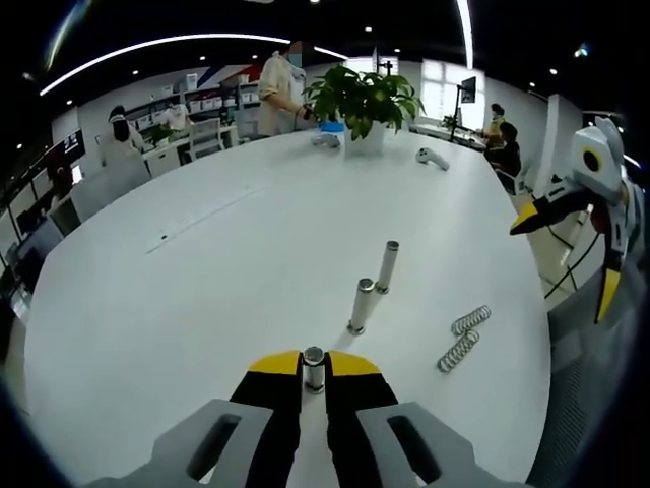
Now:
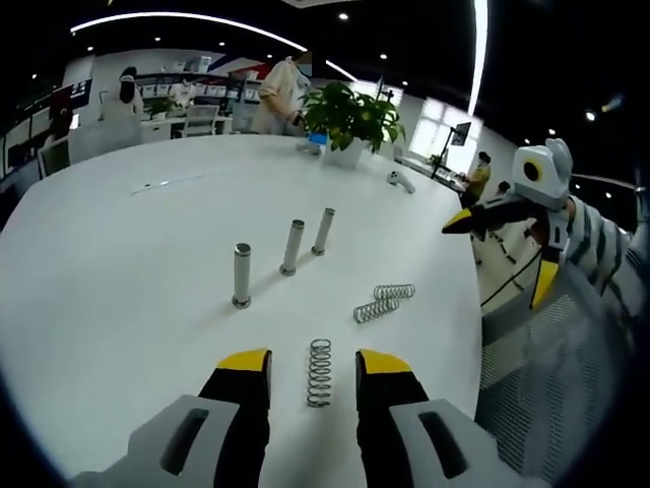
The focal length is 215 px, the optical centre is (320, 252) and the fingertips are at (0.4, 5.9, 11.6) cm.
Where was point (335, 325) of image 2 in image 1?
[418, 378]
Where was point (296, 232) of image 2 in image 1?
[364, 295]
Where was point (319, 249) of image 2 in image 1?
[383, 286]
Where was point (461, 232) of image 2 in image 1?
[527, 231]
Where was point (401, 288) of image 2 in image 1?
[477, 313]
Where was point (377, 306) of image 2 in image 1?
[459, 345]
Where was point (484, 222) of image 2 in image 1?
[549, 215]
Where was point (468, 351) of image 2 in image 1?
[538, 366]
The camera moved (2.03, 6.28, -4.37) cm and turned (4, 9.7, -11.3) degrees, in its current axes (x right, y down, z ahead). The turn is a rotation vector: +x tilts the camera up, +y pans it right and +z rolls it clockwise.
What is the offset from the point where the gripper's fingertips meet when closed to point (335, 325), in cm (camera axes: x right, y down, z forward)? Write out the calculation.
In image 1: (418, 378)
Lens distortion: too large to triangulate
Estimated depth ≈ 18.2 cm
Right of the camera ≈ 1.4 cm
Down from the camera ≈ 6.5 cm
From the fingertips = (right, down, depth) − fingertips = (1.4, 6.5, 18.2) − (0.4, 5.9, 11.6) = (1.0, 0.6, 6.6) cm
Is that point where the fingertips would close? no
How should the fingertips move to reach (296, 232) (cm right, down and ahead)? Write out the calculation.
In image 1: (364, 295)
Lens distortion: small
Corrected for the turn = (364, 295) rotated by (-4, -9.7, 11.3) degrees = (317, 314)
Parallax in y = 314 − 232 = 82 px
Pixels from centre = 314 − 252 = 62 px
Depth = (focal length × move down − pixels from centre × move ahead) / parallax = (215 × 6.28 − 62 × (-4.37)) / 82 = (1350.2 − (-270.94)) / 82 = 1621.14 / 82 = 19.8 cm
Right of the camera = (x − centre x) × depth / focal length = (296 − 320) × 19.8 / 215 = -2.2 cm
Down from the camera = (y − centre y) × depth / focal length = (232 − 252) × 19.8 / 215 = -1.8 cm
From the fingertips = (right, down, depth) − fingertips = (-2.2, -1.8, 19.8) − (0.4, 5.9, 11.6) = (-2.6, -7.7, 8.2) cm
Is that point where the fingertips would close? no
